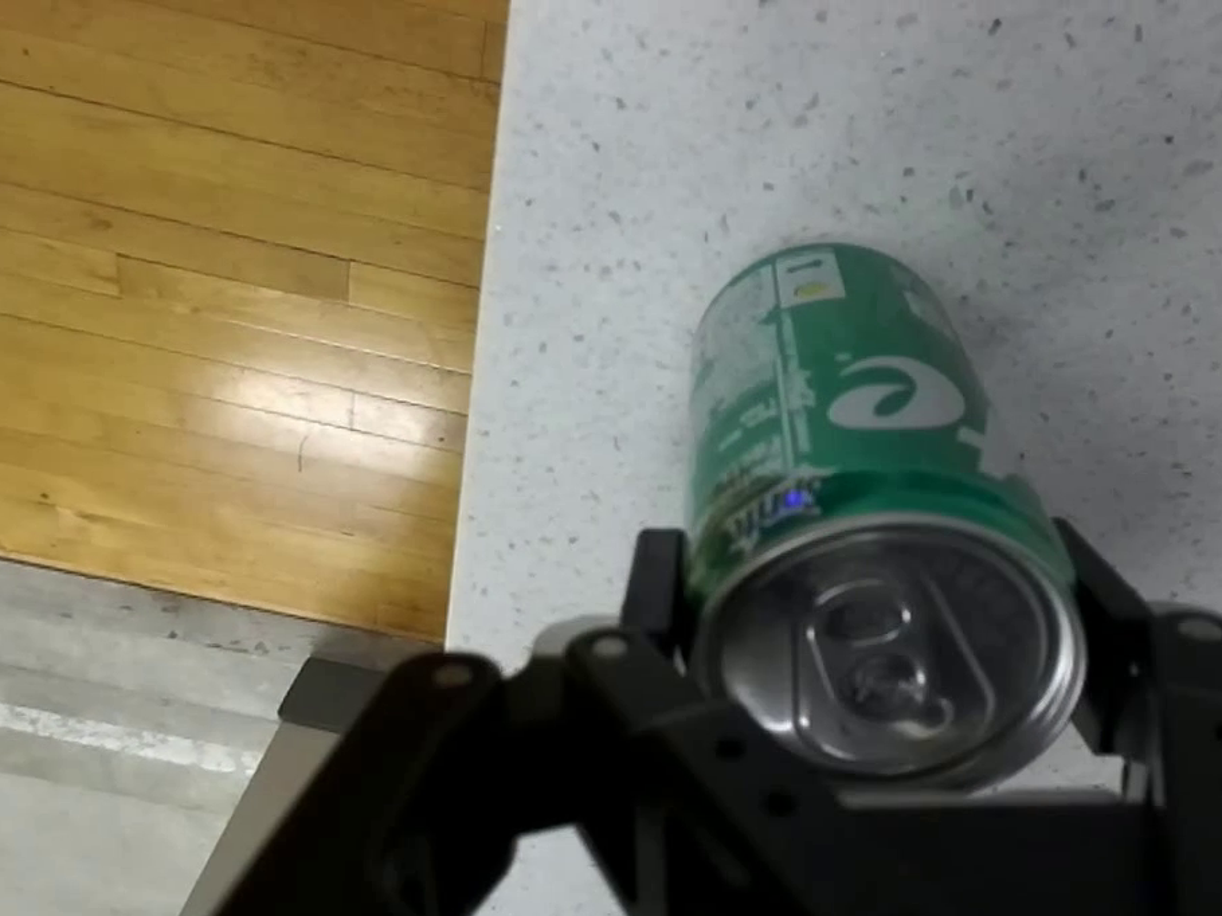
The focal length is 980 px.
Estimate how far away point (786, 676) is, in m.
0.142
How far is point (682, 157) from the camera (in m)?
0.201
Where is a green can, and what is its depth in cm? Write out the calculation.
Location: (880, 575)
Edges: (689, 517), (1048, 517)
Size in pixels = 1048 - 689 = 359 px
Real size: about 5.2 cm
Depth = focal length * real size / size in pixels = 980 * 5.2 / 359 = 14.2 cm
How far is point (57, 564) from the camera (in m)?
1.431
